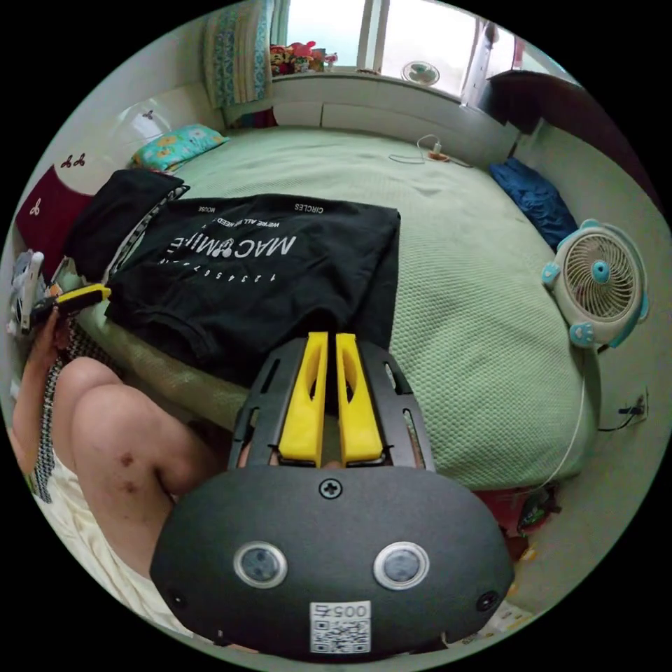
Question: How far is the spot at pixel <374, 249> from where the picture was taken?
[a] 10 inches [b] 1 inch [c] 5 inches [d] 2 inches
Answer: a

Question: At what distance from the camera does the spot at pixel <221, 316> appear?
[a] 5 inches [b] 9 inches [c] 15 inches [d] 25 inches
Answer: b

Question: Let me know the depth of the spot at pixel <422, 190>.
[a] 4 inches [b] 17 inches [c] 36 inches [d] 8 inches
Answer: b

